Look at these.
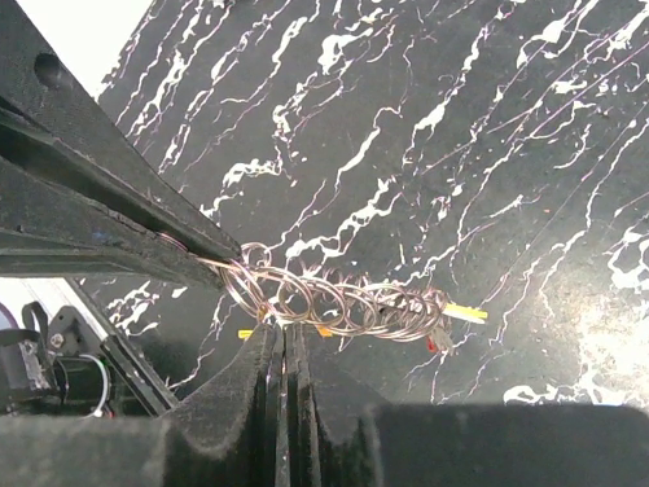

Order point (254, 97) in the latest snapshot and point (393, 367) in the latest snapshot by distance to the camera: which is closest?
Point (393, 367) in the latest snapshot.
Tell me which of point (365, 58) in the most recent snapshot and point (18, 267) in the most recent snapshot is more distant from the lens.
Point (365, 58) in the most recent snapshot.
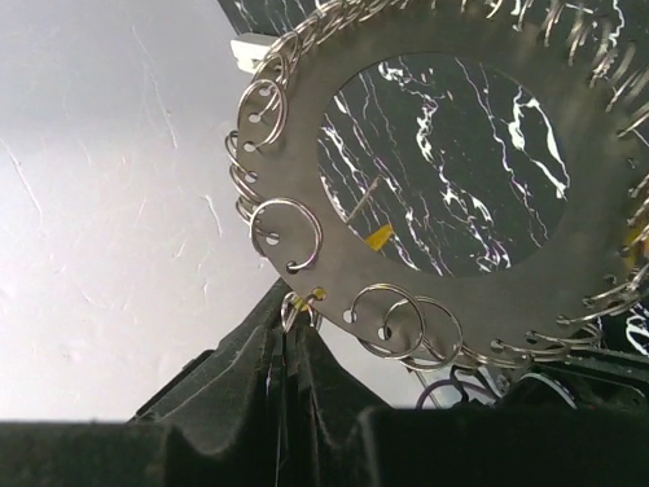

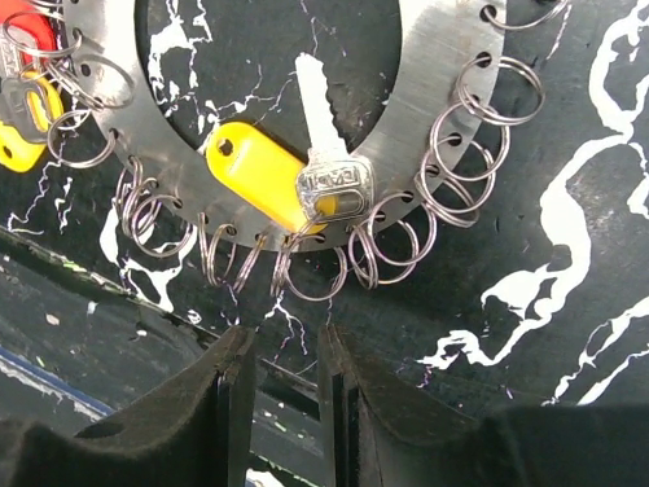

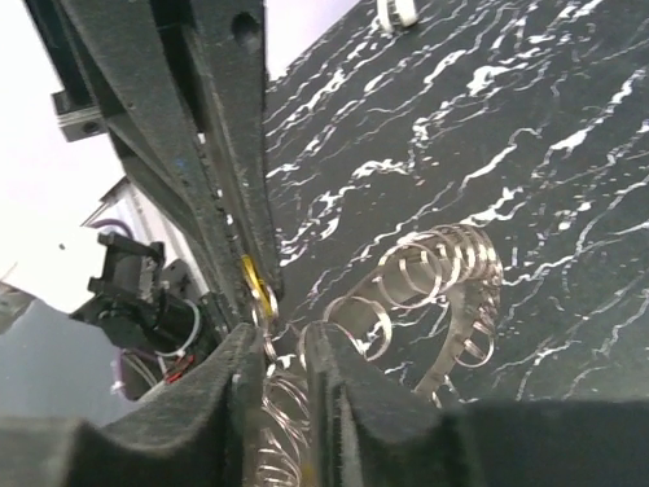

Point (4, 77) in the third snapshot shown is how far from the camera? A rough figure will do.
Approximately 7 inches.
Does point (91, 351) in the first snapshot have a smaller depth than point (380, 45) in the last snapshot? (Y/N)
Y.
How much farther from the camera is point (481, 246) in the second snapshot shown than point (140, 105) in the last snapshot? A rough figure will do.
13 inches.
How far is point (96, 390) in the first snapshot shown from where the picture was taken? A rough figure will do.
Approximately 19 inches.
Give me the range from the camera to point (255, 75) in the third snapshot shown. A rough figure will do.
Approximately 6 inches.
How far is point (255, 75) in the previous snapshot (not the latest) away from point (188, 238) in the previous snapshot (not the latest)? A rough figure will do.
Approximately 3 inches.
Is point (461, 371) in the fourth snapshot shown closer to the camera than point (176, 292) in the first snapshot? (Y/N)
Y.
